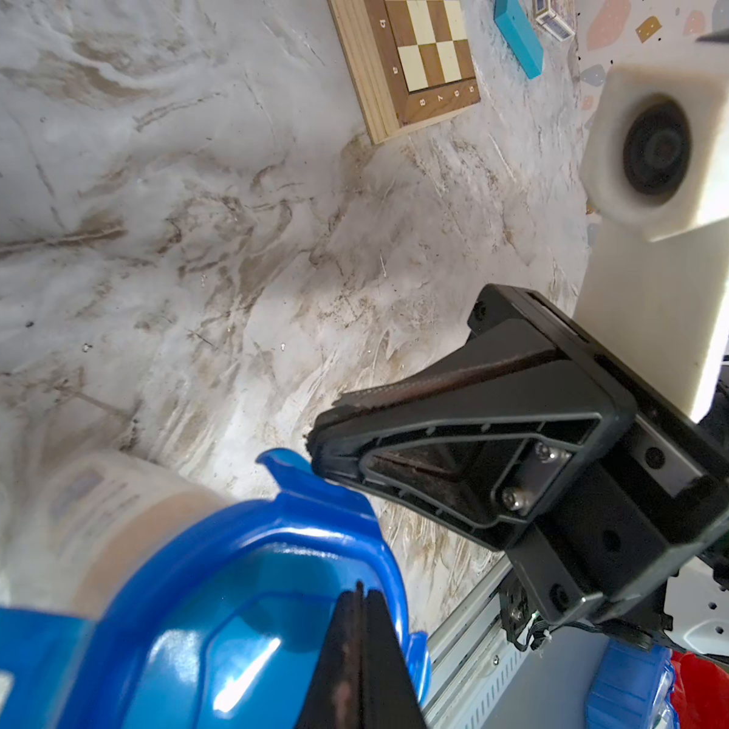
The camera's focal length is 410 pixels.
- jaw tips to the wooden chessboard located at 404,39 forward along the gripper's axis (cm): 28.2
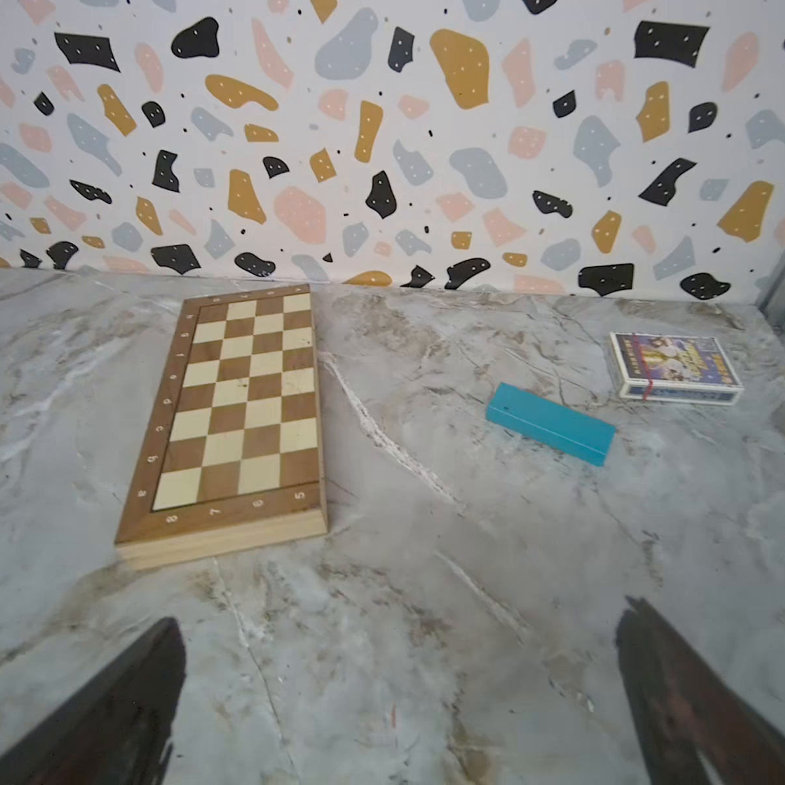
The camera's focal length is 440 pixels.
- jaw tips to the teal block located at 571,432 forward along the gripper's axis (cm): 21.1
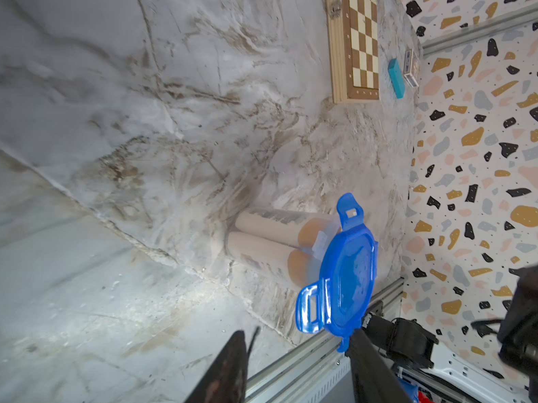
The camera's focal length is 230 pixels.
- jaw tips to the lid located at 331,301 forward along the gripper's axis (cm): 5.5
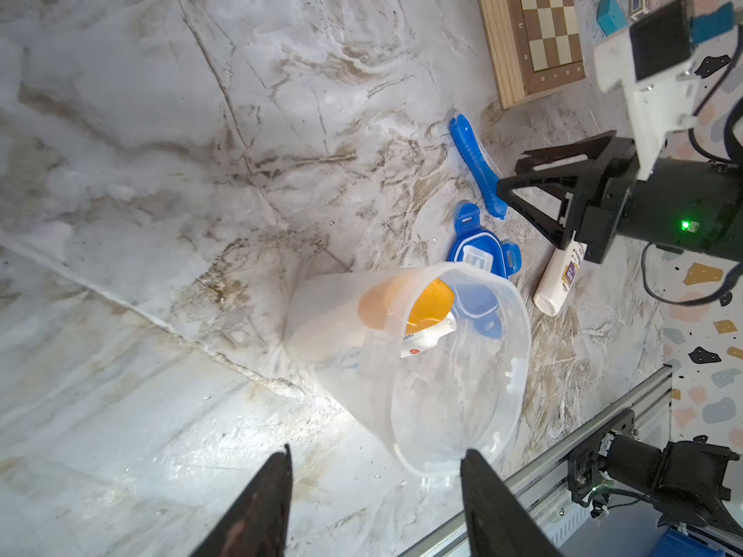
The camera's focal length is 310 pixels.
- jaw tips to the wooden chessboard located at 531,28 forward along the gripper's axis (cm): 32.0
